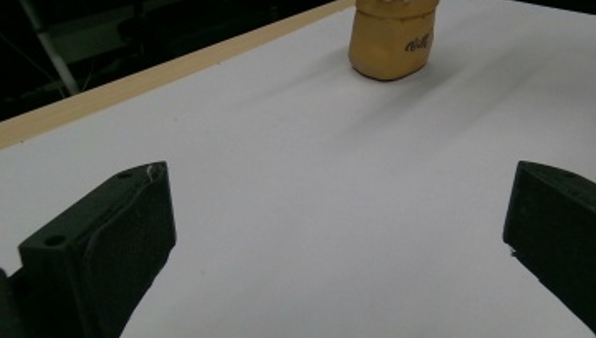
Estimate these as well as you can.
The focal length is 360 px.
Does the cup located at [394, 35] lie farther from the camera than the surface at [15, 262]? (Y/N)
Y.
Looking at this photo, what's the depth of the surface at [287, 62]? A rough figure will do.
Its depth is about 402 millimetres.
the depth at the surface at [81, 47]? A rough figure will do.
Close to 1422 millimetres.
The surface at [550, 280] or the surface at [91, 96], farther from camera?
The surface at [91, 96] is more distant.
Compute the depth of the surface at [381, 327] in camera coordinates. A rough figure will do.
Roughly 171 millimetres.
